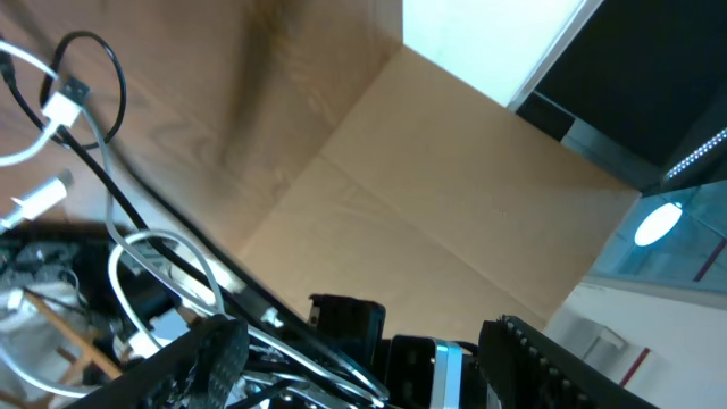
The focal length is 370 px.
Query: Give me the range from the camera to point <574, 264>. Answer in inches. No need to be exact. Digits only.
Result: 37
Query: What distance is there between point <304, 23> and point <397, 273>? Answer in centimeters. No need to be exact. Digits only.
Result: 66
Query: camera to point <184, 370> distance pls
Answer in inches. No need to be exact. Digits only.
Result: 3
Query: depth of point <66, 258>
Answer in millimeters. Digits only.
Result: 476
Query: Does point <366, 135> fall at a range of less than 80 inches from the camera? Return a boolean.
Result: true
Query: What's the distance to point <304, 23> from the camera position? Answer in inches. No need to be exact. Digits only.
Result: 25
